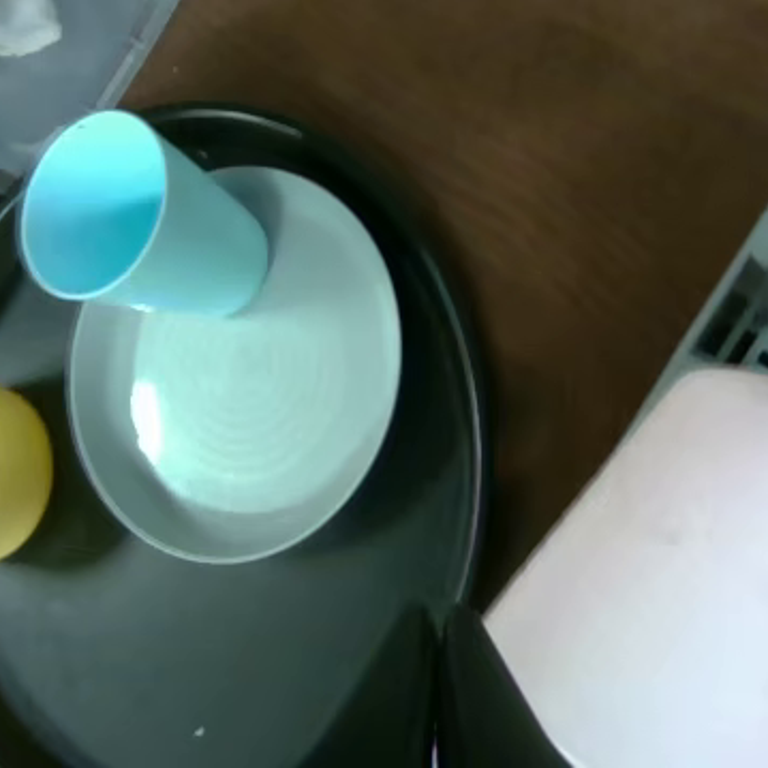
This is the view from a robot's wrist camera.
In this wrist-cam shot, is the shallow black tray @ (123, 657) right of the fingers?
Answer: Nope
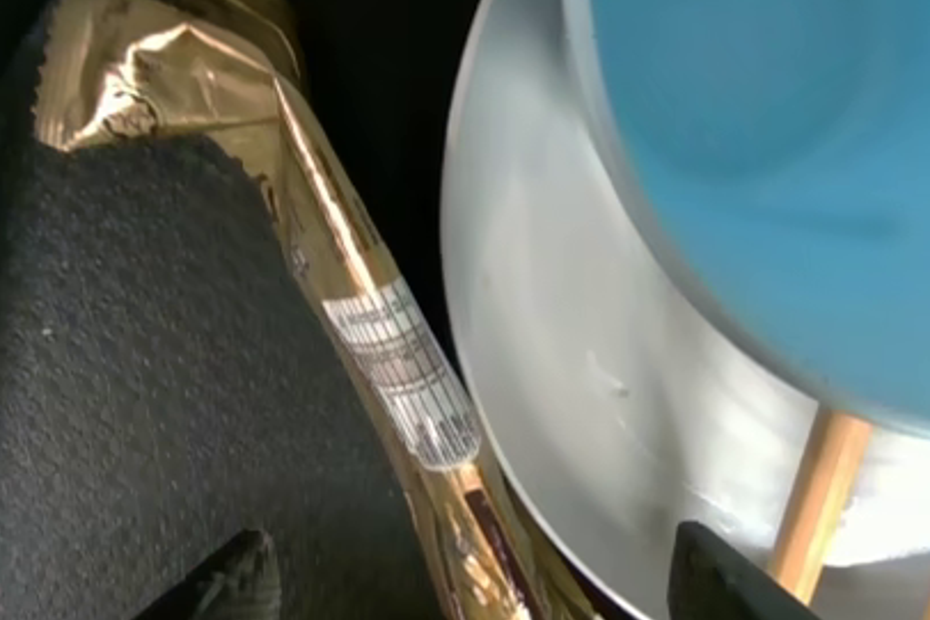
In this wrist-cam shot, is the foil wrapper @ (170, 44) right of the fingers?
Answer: Nope
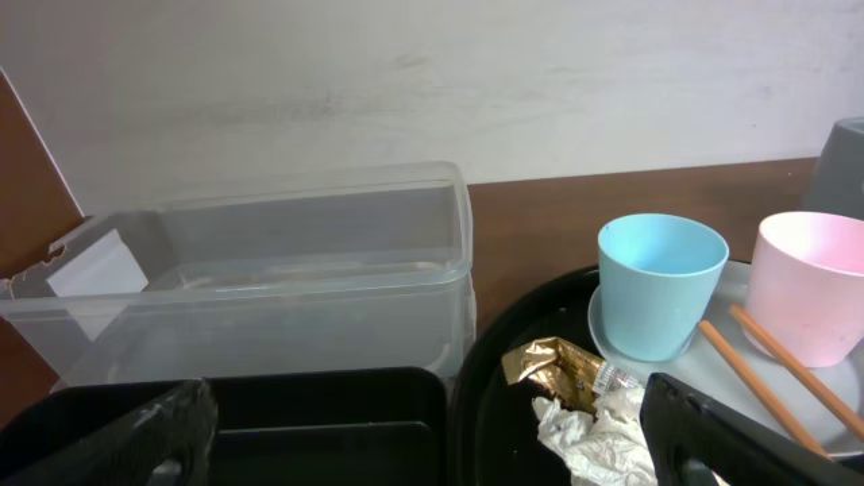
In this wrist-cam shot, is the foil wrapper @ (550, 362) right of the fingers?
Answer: Yep
